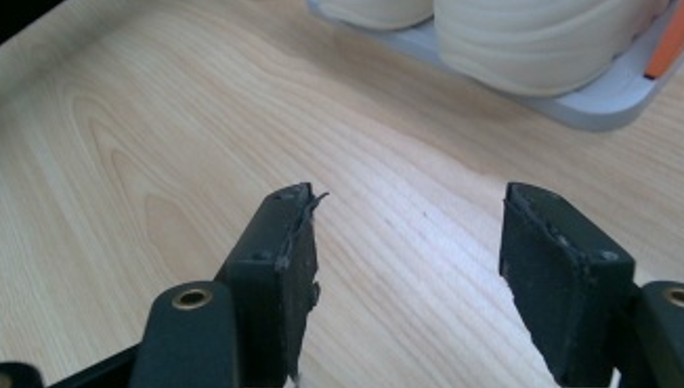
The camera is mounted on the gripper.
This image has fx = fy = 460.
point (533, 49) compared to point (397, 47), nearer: point (533, 49)
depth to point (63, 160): 32.7 cm
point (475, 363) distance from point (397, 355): 3.0 cm
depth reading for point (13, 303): 26.8 cm
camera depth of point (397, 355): 18.0 cm
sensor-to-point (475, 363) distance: 16.9 cm
